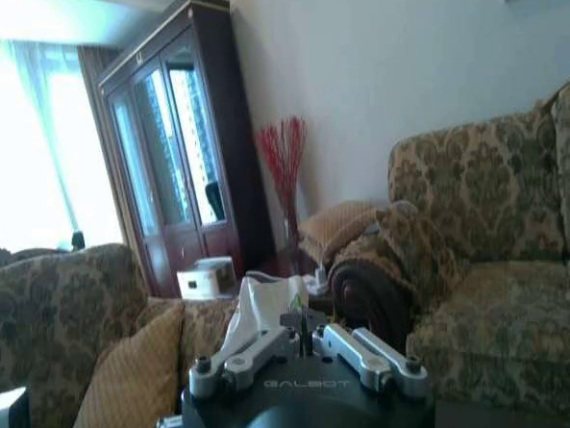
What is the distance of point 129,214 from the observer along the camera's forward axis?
3.346m

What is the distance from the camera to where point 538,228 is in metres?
1.378

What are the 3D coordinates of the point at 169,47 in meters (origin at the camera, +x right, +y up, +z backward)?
(-0.916, 0.991, -2.462)

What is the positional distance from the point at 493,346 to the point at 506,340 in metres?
0.039

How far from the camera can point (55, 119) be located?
3.070 m

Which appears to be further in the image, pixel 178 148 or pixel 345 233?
pixel 178 148

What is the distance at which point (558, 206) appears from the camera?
134.5 cm

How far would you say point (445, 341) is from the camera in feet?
3.649

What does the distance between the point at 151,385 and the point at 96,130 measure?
293.8cm

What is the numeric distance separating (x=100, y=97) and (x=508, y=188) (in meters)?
3.684

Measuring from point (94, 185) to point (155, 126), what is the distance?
1.050 metres

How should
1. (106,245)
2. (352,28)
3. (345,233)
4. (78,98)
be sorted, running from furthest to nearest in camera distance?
1. (78,98)
2. (352,28)
3. (345,233)
4. (106,245)

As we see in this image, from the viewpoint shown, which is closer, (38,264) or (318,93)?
(38,264)

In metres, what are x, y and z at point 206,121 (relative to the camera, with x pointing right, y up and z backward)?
(-0.595, 0.523, -2.347)

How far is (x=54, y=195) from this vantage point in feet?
9.934

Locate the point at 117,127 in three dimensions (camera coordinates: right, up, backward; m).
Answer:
(-1.722, 0.669, -3.176)

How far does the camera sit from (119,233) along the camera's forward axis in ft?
11.136

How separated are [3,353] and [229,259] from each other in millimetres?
1312

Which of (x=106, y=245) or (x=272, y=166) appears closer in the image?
(x=106, y=245)

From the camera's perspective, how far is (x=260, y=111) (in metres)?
2.572

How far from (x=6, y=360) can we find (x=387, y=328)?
143.5 centimetres

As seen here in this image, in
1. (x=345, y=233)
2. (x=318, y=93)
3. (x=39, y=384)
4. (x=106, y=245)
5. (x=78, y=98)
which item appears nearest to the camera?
(x=39, y=384)

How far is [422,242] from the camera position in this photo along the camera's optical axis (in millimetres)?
1316
